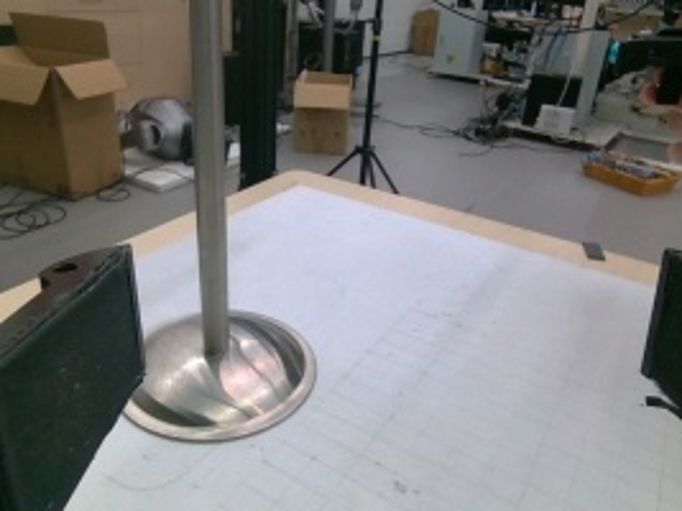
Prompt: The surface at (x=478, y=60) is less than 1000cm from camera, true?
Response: yep

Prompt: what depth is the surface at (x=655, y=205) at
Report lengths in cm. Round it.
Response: 260cm

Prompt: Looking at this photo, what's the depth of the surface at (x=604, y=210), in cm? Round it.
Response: 249cm

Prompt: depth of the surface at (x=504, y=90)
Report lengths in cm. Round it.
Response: 397cm

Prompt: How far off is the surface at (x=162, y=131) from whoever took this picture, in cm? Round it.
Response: 249cm

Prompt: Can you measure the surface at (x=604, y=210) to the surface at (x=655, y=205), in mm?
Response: 313mm

